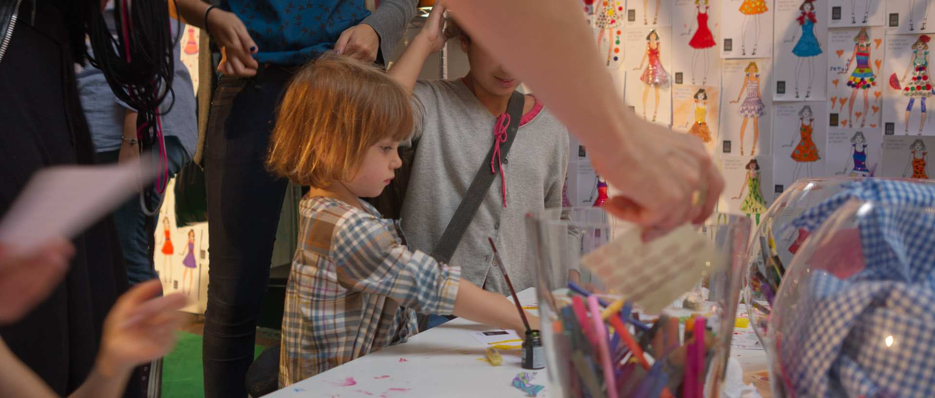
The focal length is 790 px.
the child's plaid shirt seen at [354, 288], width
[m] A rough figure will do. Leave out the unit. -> 0.3
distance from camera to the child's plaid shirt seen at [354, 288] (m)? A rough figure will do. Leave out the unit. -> 1.3
